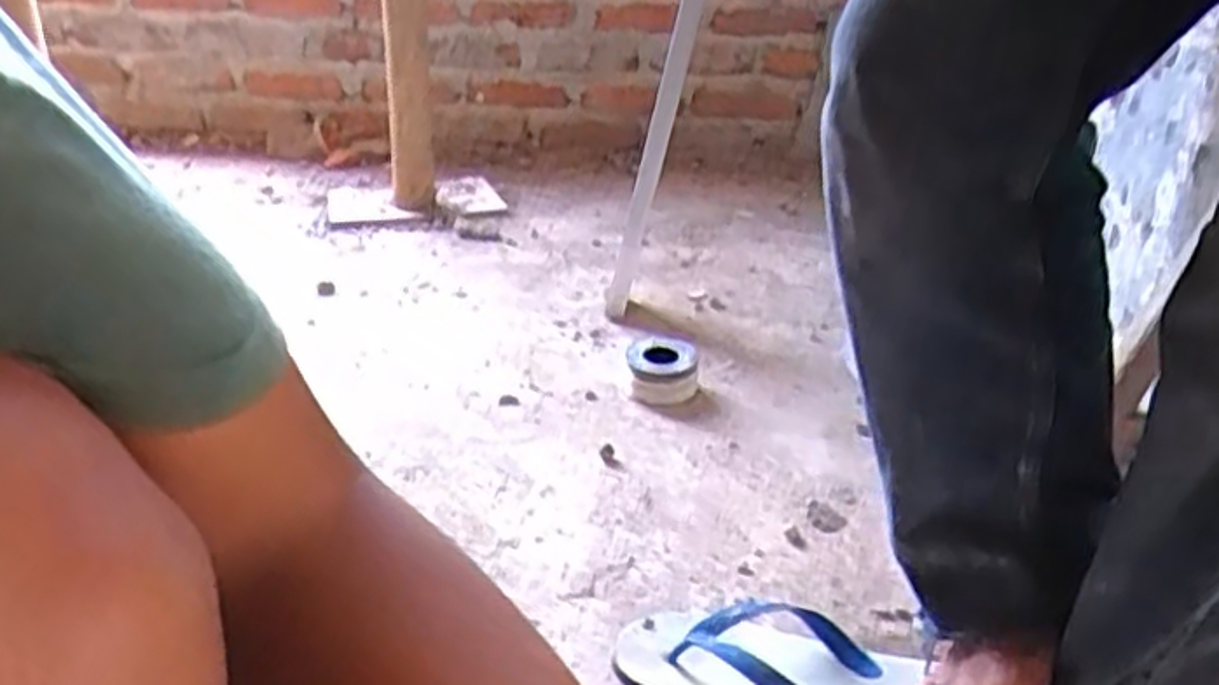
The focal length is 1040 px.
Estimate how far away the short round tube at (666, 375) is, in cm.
120.2
